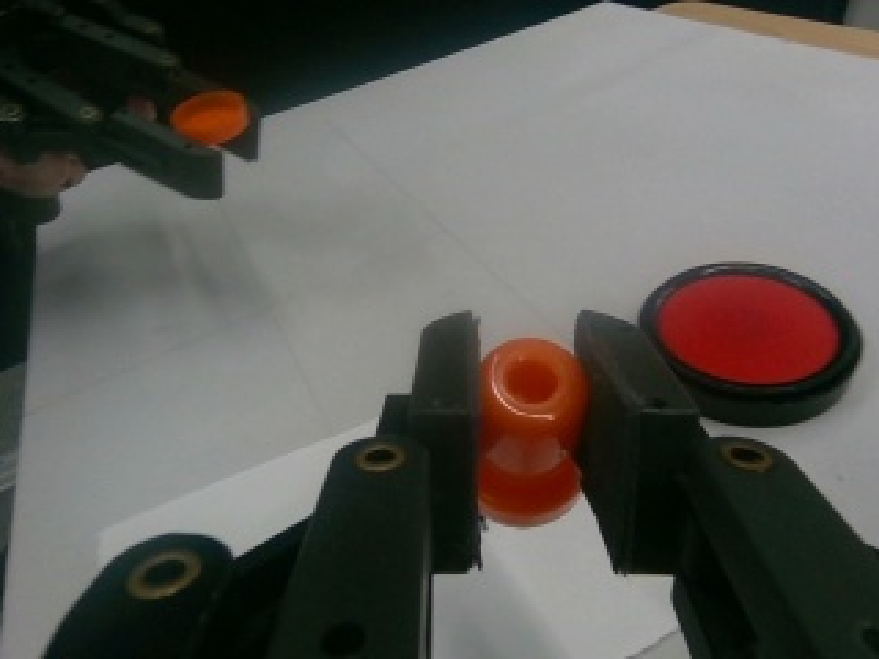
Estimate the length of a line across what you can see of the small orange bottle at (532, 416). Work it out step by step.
Actual size ≈ 3.0 cm
Opposite edges: (530, 526), (535, 339)
Apparent size = √((535 - 530)² + (526 - 339)²) = 187 px
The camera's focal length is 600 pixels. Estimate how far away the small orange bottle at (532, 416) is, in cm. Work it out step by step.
Distance from the camera = focal length × actual size / apparent size = 600 × 3.0 / 187 = 9.6 cm
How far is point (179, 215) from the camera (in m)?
0.35
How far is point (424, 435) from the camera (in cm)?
7.5
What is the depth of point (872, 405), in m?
0.18
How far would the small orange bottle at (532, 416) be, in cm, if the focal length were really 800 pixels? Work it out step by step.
Distance from the camera = focal length × actual size / apparent size = 800 × 3.0 / 187 = 12.8 cm
